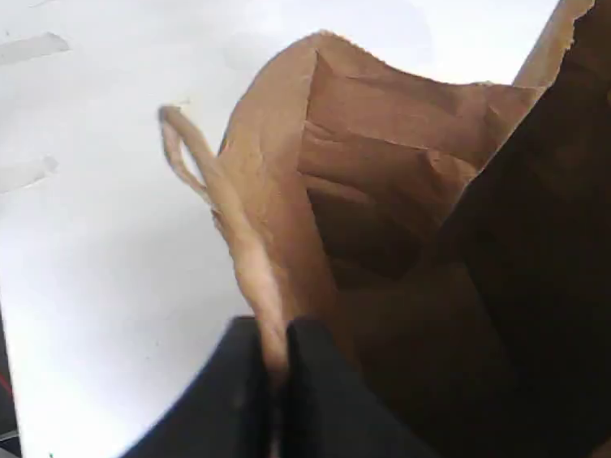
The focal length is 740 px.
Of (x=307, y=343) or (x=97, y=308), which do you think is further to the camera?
(x=97, y=308)

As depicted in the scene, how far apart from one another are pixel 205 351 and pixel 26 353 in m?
0.106

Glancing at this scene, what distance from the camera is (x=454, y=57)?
573mm

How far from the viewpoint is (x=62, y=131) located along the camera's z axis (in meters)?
0.514

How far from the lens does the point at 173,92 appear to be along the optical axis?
538 millimetres

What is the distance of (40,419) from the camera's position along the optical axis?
16.65 inches

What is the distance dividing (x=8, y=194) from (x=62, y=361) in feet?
0.411

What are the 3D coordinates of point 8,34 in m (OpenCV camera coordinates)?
(-0.226, -0.148, 0.552)

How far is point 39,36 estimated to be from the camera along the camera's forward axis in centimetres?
55.3

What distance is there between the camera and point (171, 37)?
22.13 inches

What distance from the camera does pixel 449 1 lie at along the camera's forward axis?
60.2cm

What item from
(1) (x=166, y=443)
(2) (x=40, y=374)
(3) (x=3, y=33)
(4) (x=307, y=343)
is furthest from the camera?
(3) (x=3, y=33)

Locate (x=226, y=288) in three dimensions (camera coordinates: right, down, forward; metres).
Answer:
(-0.050, 0.038, 0.468)

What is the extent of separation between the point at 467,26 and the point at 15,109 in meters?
0.352

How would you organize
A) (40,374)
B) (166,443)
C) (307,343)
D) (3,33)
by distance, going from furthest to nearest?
(3,33) → (40,374) → (307,343) → (166,443)

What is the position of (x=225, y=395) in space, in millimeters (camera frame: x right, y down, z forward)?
(-10, 20, 89)

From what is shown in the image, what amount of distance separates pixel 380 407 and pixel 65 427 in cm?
37.4

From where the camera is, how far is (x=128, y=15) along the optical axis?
57.0 centimetres

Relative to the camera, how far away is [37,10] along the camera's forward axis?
1.852 ft

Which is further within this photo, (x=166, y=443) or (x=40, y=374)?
(x=40, y=374)

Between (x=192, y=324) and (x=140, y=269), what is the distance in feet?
0.166

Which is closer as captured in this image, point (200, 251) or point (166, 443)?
point (166, 443)
